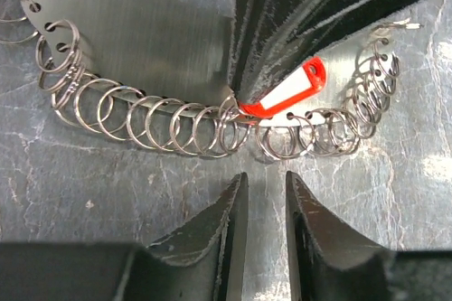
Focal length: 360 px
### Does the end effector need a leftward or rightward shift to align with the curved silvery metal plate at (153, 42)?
Left

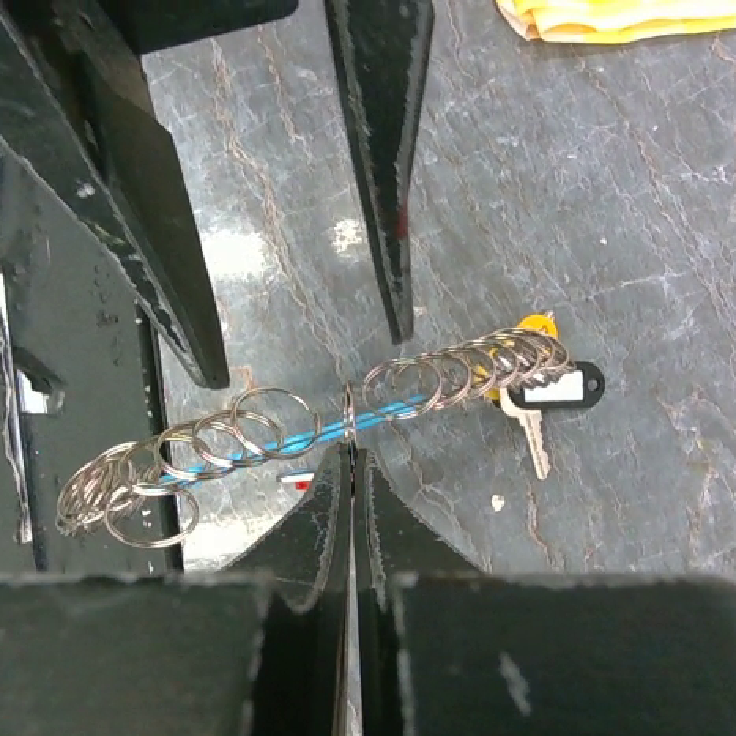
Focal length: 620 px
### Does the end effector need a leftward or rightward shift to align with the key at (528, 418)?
Right

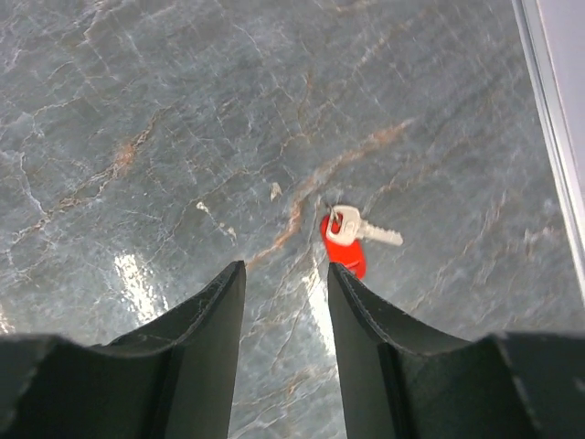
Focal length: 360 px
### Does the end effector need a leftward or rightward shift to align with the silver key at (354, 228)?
Right

